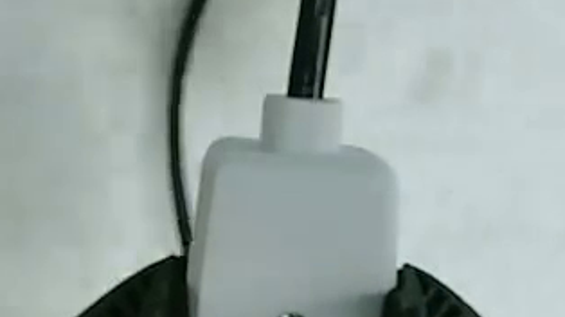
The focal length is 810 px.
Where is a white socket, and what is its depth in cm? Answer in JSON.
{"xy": [285, 226], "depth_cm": 12.5}
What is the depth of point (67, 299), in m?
0.199
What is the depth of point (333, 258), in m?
0.126
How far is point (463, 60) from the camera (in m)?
0.189
